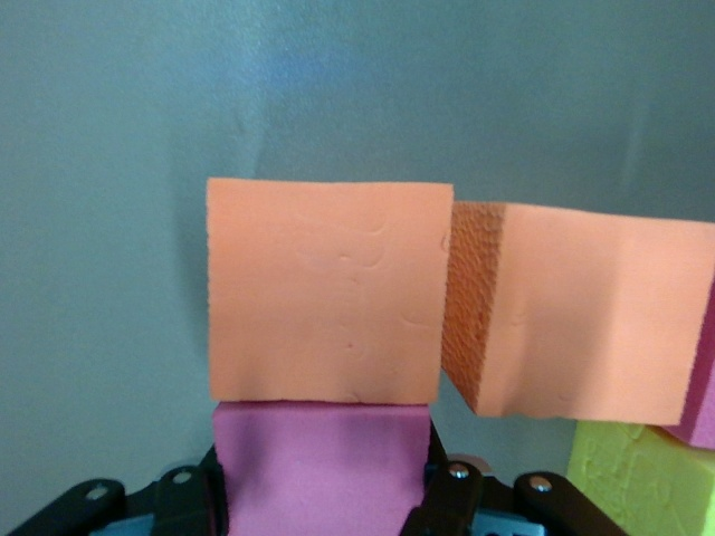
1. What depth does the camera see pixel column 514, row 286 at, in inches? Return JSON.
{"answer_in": 4.3}
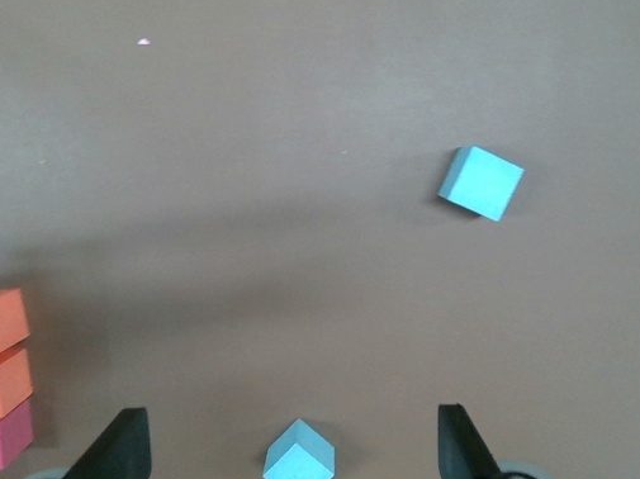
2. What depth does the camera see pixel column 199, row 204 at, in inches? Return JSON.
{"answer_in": 22.9}
